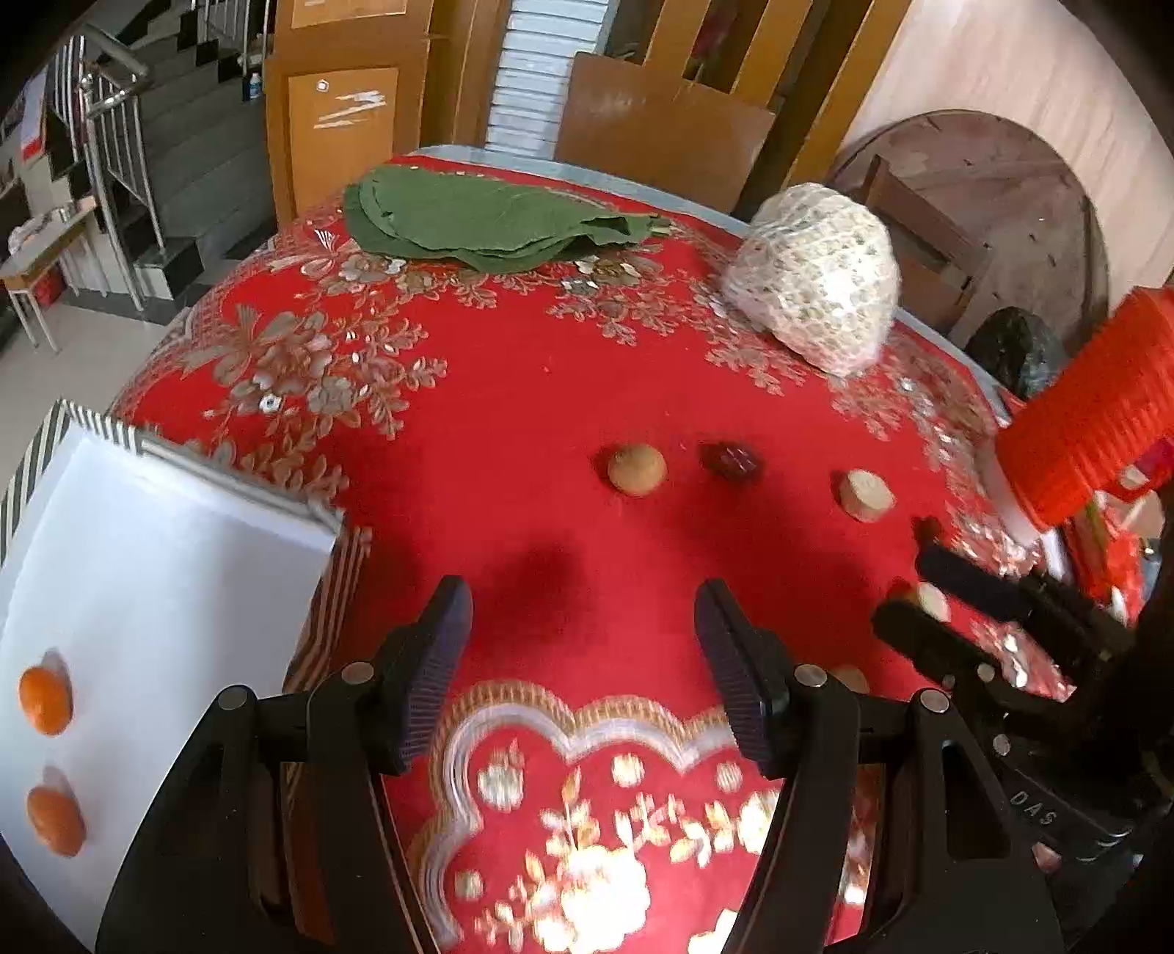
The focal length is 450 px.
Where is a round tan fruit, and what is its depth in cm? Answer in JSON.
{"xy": [637, 470], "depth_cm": 19.7}
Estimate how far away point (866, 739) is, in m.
0.061
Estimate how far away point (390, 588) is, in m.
0.163
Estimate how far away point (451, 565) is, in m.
0.175
